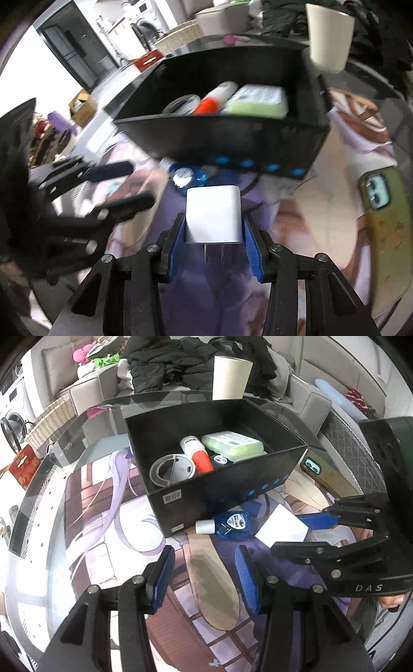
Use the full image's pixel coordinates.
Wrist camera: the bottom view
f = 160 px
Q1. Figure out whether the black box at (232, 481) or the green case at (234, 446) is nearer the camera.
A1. the black box

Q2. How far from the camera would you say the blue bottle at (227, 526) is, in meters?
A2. 0.155 meters

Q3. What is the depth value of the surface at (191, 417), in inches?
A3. 7.1 inches

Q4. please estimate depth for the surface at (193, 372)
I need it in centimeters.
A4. 56.2 centimeters

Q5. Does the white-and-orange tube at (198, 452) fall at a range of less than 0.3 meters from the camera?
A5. yep

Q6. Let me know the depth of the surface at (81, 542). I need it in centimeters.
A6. 13.6 centimeters

